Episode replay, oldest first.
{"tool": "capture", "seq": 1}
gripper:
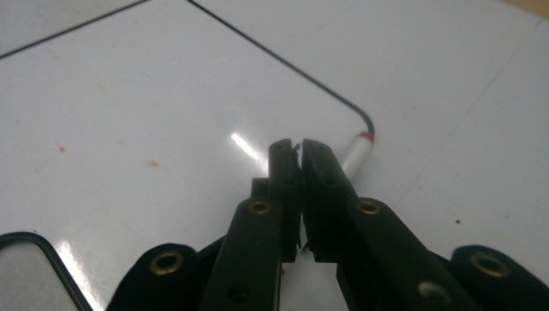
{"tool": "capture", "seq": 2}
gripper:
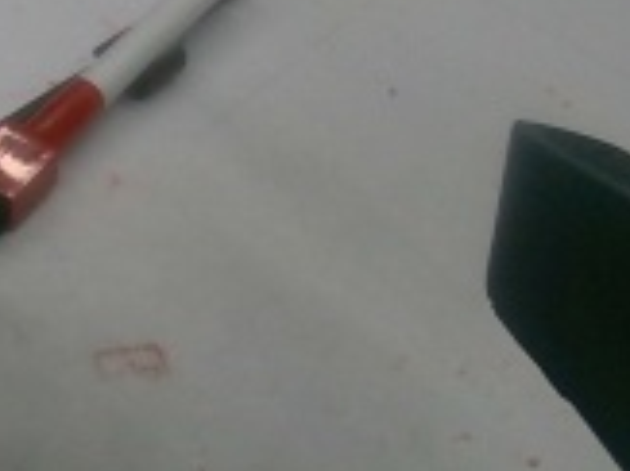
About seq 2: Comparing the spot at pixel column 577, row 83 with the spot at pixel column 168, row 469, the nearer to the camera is the spot at pixel column 168, row 469.
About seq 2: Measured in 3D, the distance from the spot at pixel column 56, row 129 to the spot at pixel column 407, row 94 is 11 centimeters.
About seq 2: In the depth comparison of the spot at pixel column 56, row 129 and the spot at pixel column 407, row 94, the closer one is the spot at pixel column 56, row 129.
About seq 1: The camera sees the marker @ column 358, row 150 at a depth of 15 centimeters.
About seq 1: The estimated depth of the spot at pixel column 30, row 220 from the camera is 12 centimeters.
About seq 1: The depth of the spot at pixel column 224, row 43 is 20 centimeters.
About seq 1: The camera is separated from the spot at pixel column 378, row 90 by 18 centimeters.
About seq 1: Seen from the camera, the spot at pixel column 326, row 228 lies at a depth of 8 centimeters.
